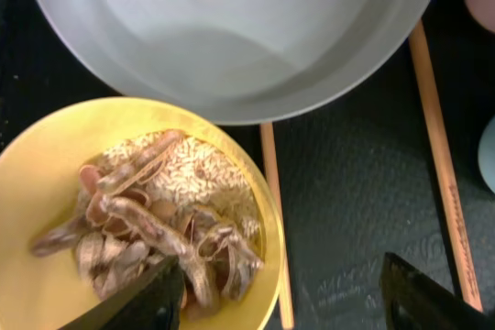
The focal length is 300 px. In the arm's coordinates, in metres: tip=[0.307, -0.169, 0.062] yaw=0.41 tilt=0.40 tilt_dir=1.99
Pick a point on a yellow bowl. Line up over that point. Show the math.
Yellow bowl: at (41, 297)
Where the gripper would land: (281, 248)
Error right in the picture ≈ -0.106 m
Error up in the picture ≈ -0.027 m
Picture right, in the arm's axes = (cos(yaw), sin(yaw)) = (cos(0.41), sin(0.41)) = (0.917, 0.399)
Picture up, in the arm's axes = (-sin(yaw), cos(yaw)) = (-0.399, 0.917)
Move = error right × picture right + error up × picture up = -0.106 × (0.917, 0.399) + (-0.027) × (-0.399, 0.917) = (-0.086, -0.067) m
New position = tip + move = (0.307, -0.169) + (-0.086, -0.067) = (0.221, -0.236) m
Length of the move = √((-0.086)² + (-0.067)²) = 0.109 m
Lined up before the move (within 0.02 m)? 0.109 ≥ 0.02, so no
